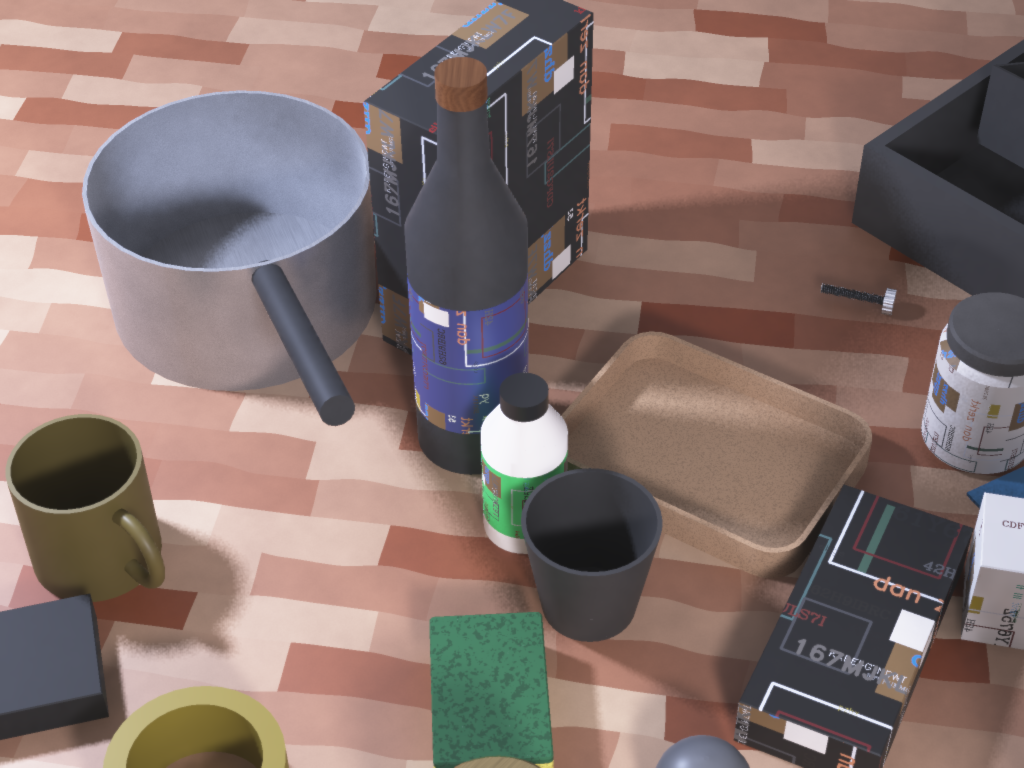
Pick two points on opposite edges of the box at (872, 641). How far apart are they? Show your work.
Real size ≈ 8.7 cm
Opposite edges: (785, 606), (924, 662)
Size in the image = √((924 - 785)² + (662 - 606)²) = 150 px
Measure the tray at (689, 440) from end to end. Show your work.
Real size ≈ 18.9 cm
Opposite edges: (583, 390), (831, 507)
Size in the image = √((831 - 583)² + (507 - 390)²) = 274 px
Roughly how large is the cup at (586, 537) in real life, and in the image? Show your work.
Real size ≈ 10.4 cm
Opposite edges: (556, 630), (608, 470)
Size in the image = √((608 - 556)² + (630 - 470)²) = 168 px
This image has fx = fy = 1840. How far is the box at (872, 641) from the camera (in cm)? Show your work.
Distance from the camera = focal length × real size / size in the image = 1840 × 8.7 / 150 = 106.7 cm
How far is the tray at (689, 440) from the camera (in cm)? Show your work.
Distance from the camera = focal length × real size / size in the image = 1840 × 18.9 / 274 = 126.9 cm
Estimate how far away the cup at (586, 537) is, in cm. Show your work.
Distance from the camera = focal length × real size / size in the image = 1840 × 10.4 / 168 = 113.9 cm
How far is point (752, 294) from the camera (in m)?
1.359
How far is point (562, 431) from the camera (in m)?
1.138
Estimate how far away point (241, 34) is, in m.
1.601
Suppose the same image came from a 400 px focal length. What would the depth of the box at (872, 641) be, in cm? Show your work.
Distance from the camera = focal length × real size / size in the image = 400 × 8.7 / 150 = 23.2 cm
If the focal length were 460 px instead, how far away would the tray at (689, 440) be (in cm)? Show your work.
Distance from the camera = focal length × real size / size in the image = 460 × 18.9 / 274 = 31.7 cm
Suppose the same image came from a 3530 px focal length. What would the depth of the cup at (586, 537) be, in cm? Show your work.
Distance from the camera = focal length × real size / size in the image = 3530 × 10.4 / 168 = 218.5 cm
